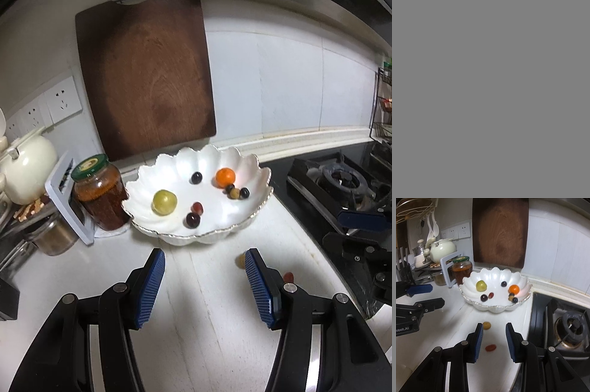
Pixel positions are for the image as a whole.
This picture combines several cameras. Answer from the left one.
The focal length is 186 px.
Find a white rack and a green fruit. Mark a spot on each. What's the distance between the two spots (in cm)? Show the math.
White rack: pixel (66, 198), depth ≈ 27.1 cm
Green fruit: pixel (164, 202), depth ≈ 34.5 cm
Difference across the image ≈ 17.6 cm
Depth difference = 34.5 − 27.1 = 7.4 cm
Straight-line distance = √(difference across the image² + depth difference²) = √(17.6² + 7.4²) = 19.1 cm
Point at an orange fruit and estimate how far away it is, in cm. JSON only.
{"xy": [225, 177], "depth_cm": 39.0}
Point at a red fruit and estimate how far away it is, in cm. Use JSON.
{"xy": [288, 276], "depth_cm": 23.7}
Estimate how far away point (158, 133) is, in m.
0.387
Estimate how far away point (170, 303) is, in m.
0.242
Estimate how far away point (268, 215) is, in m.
0.347
